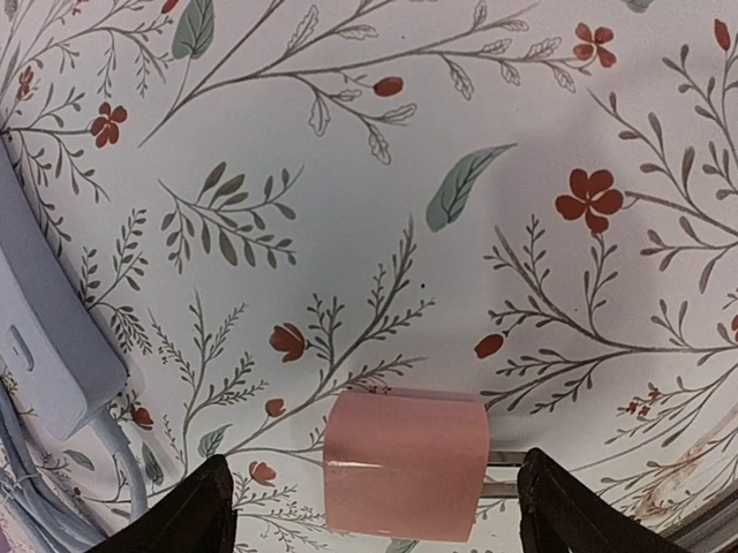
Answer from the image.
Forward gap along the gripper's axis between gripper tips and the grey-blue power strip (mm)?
25
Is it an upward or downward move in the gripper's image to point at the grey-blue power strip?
up
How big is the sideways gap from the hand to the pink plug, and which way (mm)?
right by 7
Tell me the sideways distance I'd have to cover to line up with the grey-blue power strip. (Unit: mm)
left by 116
